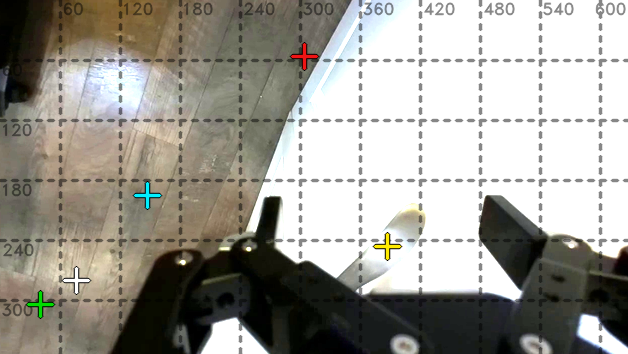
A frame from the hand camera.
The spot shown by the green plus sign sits 1335 millimetres from the camera.
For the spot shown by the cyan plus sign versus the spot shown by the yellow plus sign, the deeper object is the spot shown by the cyan plus sign.
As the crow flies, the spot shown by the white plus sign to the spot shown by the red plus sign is 1109 millimetres.
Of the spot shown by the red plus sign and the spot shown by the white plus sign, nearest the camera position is the spot shown by the red plus sign.
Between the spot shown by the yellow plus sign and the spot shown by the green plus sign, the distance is 1587 millimetres.
